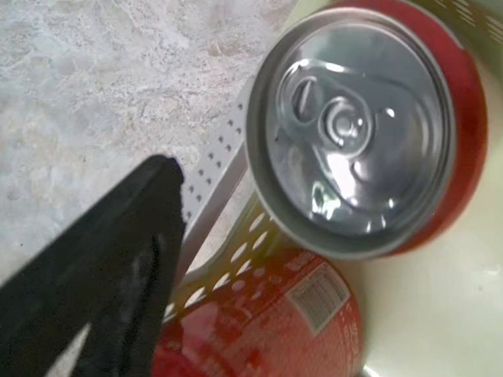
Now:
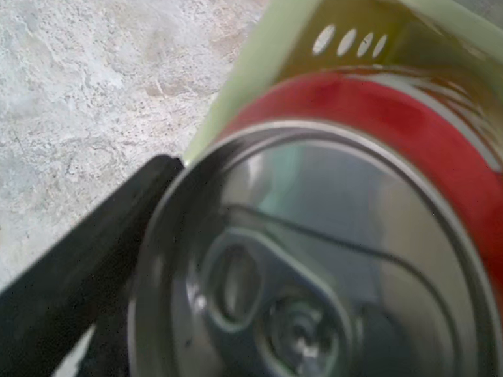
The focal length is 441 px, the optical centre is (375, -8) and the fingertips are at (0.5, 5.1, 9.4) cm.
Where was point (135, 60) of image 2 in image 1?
[200, 27]
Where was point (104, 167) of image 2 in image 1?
[171, 112]
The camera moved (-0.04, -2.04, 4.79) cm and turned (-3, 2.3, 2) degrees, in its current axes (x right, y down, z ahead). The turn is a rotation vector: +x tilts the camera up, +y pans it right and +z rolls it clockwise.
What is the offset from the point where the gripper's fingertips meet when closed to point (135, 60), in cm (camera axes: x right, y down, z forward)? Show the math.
Match in image 1: (200, 27)
Lens distortion: small
Corrected for the turn = (200, 27) rotated by (3, -2.3, -2) degrees = (181, 11)
Disparity in y = 11 - 60 = -49 px
Pixels from centre = 11 - (-8) = 19 px
Depth = (focal length * move down - pixels from centre * move ahead) / disparity = (441 * (-2.04) - 19 * 4.79) / (-49) = (-899.64 - 91.01) / (-49) = -990.65 / (-49) = 20.2 cm
Right of the camera: about -11.0 cm
Down from the camera: about 2.9 cm
From the fingertips = (right, down, depth) - fingertips = (-11.0, 2.9, 20.2) - (0.5, 5.1, 9.4) = (-11.5, -2.2, 10.8) cm
Between the fingers? no
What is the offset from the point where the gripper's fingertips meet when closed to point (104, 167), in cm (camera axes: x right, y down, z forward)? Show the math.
Match in image 1: (171, 112)
Lens distortion: small
Corrected for the turn = (171, 112) rotated by (3, -2.3, -2) degrees = (156, 97)
Disparity in y = 97 - 167 = -70 px
Pixels from centre = 97 - (-8) = 105 px
Depth = (focal length * move down - pixels from centre * move ahead) / disparity = (441 * (-2.04) - 105 * 4.79) / (-70) = (-899.64 - 502.95) / (-70) = -1402.59 / (-70) = 20.0 cm
Right of the camera: about -12.4 cm
Down from the camera: about 7.4 cm
From the fingertips = (right, down, depth) - fingertips = (-12.4, 7.4, 20.0) - (0.5, 5.1, 9.4) = (-12.9, 2.3, 10.6) cm
Between the fingers? no
